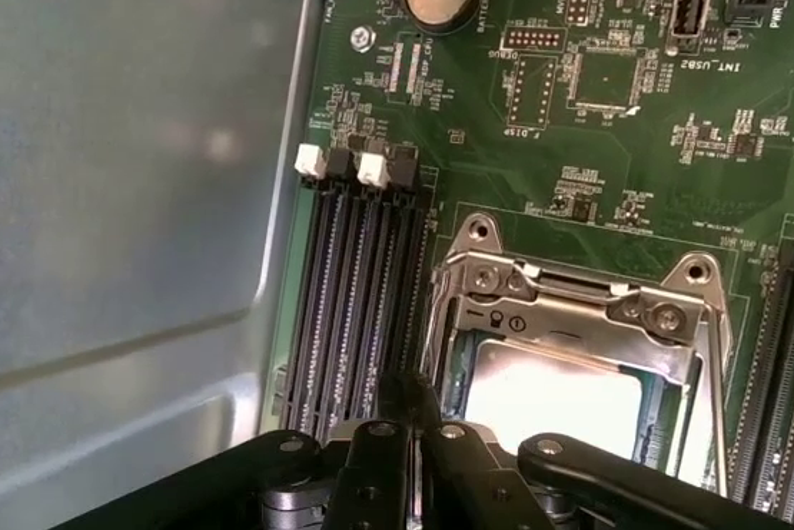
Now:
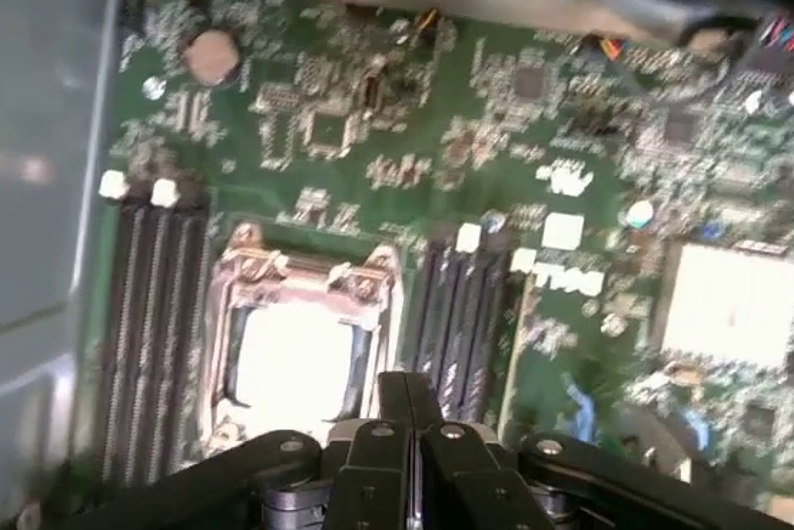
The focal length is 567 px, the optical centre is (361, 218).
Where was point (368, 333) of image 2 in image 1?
[672, 390]
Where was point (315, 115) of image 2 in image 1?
[585, 58]
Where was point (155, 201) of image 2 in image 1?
[360, 181]
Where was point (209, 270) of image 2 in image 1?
[427, 277]
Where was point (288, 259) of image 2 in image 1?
[540, 270]
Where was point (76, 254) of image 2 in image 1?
[265, 250]
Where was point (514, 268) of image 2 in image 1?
out of view
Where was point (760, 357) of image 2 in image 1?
out of view
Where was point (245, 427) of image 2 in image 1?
hidden
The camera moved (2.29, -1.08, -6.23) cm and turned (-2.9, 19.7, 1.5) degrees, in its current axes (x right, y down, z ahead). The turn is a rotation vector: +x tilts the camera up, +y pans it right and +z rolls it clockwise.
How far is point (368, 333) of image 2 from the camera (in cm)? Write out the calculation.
Same point in image 1: (672, 390)
Lens distortion: small
Without the rotation = (672, 390) rotated by (2.9, -19.7, -1.5) degrees = (452, 337)
Parallax in x = 452 - 368 = 84 px
Pixels from centre = 452 - 361 = 91 px
Depth = (focal length * move right - pixels from centre * move ahead) / parallax = (567 * 2.29 - 91 * (-6.23)) / 84 = (1298.43 - (-566.93)) / 84 = 1865.36 / 84 = 22.2 cm
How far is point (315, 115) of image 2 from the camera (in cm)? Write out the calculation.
Same point in image 1: (585, 58)
Lens distortion: small
Without the rotation = (585, 58) rotated by (2.9, -19.7, -1.5) degrees = (377, 36)
Parallax in y = 36 - 115 = -79 px
Pixels from centre = 36 - 218 = -182 px
Depth = (focal length * move down - pixels from centre * move ahead) / parallax = (567 * (-1.08) - (-182) * (-6.23)) / (-79) = (-612.36 - 1133.86) / (-79) = -1746.22 / (-79) = 22.1 cm
